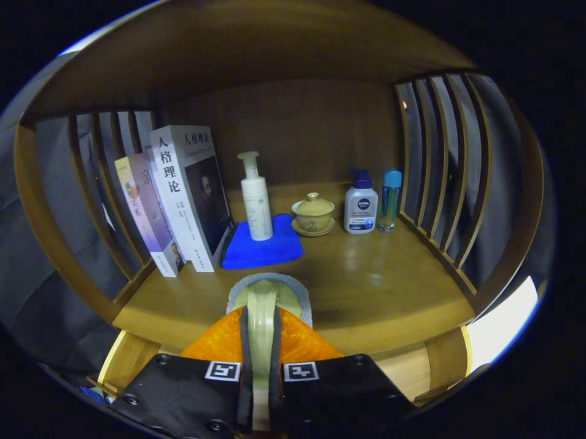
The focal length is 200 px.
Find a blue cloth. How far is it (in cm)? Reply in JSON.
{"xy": [250, 253], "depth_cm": 31.8}
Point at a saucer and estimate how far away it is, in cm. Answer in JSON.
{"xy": [332, 223], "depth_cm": 38.1}
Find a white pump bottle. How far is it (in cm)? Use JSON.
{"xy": [253, 183], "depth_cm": 31.9}
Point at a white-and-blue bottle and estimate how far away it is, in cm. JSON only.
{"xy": [360, 195], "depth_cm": 31.5}
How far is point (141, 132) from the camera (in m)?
0.31
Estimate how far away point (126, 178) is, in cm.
22.5
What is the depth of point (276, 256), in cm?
31.4
